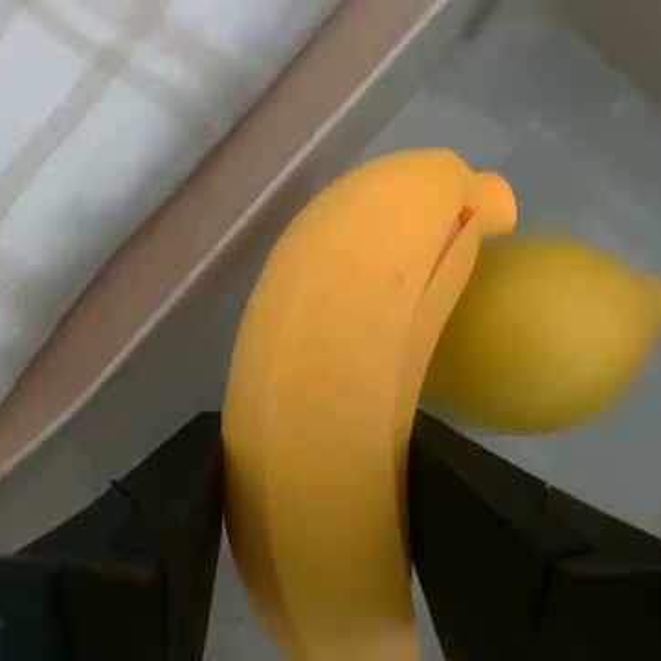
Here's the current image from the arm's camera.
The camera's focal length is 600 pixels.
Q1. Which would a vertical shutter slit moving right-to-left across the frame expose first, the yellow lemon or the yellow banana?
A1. the yellow lemon

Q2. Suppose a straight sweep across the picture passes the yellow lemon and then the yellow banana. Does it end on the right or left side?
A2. left

